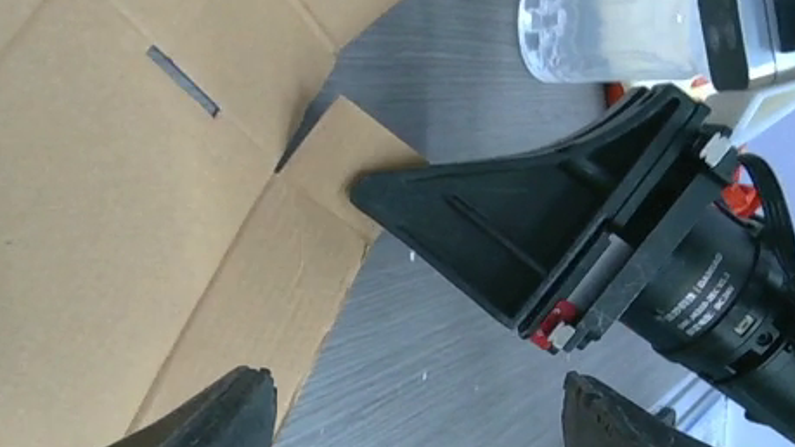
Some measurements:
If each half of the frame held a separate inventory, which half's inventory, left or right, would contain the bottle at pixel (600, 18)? right
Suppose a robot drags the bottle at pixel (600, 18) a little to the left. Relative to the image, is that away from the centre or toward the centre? toward the centre
